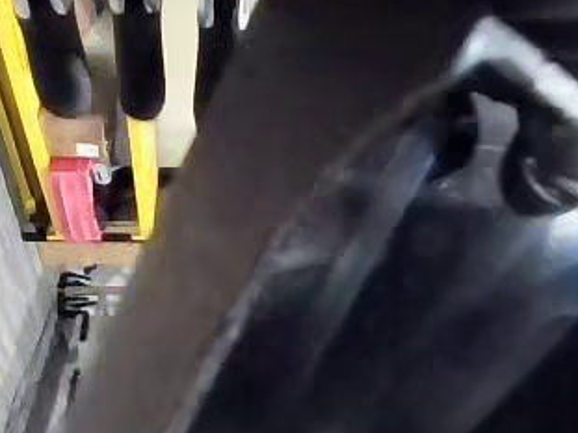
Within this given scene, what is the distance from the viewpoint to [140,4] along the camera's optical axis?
0.479ft

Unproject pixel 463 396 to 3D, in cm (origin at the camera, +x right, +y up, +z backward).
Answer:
(5.8, -6.1, -21.6)

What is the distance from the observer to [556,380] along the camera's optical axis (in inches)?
9.50

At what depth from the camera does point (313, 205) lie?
4.27 inches

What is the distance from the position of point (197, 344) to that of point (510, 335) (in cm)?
13.0

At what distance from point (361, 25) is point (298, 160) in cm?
2.8

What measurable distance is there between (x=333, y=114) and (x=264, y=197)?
0.068ft

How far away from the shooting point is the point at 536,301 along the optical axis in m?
0.212

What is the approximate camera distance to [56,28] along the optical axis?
0.154m

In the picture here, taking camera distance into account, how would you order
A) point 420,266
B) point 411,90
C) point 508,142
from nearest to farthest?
point 411,90 → point 508,142 → point 420,266

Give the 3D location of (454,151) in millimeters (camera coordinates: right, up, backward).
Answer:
(40, 16, -148)

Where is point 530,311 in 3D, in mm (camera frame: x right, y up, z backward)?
(80, -31, -212)

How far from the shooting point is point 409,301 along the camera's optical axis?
0.194 meters

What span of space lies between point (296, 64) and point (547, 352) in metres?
0.176

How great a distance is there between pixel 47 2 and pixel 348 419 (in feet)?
0.531

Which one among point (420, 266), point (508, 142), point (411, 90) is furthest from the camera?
point (420, 266)

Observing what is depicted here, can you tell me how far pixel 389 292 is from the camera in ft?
0.624

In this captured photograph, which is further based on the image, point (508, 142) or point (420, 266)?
point (420, 266)

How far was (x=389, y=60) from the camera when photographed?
0.105m

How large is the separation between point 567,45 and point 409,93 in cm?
3.1

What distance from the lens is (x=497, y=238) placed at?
192 mm
